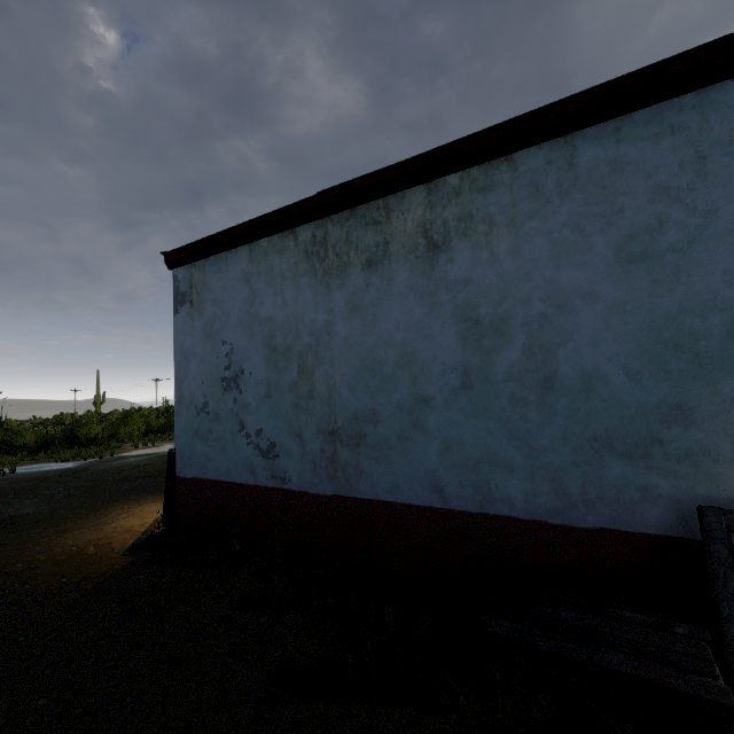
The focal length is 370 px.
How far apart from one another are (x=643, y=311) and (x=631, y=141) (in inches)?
51.6

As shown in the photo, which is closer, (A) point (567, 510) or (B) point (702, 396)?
(B) point (702, 396)

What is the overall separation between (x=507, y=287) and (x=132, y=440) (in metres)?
29.7

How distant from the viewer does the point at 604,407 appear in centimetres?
284

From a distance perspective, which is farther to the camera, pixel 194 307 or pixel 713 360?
pixel 194 307

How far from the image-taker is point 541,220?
311 centimetres

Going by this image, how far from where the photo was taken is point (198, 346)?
5.36 meters

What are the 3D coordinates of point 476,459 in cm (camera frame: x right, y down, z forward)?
(99, 83, 332)

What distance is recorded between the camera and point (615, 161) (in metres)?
2.86

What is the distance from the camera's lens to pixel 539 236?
3.11m

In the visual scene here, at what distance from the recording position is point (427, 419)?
356 cm

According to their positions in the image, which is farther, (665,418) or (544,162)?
(544,162)

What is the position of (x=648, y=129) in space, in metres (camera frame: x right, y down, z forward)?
(2.11, -1.79, 2.76)

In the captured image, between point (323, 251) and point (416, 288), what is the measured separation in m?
1.29

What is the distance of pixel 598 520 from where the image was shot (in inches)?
112

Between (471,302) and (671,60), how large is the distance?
215 cm

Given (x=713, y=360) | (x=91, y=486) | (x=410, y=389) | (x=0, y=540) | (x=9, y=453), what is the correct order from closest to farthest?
(x=713, y=360), (x=410, y=389), (x=0, y=540), (x=91, y=486), (x=9, y=453)

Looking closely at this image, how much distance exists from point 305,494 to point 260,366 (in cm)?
169

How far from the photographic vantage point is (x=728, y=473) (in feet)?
8.12

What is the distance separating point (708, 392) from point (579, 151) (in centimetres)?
207

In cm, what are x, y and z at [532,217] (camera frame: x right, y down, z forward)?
(142, -128, 314)

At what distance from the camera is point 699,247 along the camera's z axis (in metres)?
2.59

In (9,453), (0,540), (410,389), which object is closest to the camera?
(410,389)
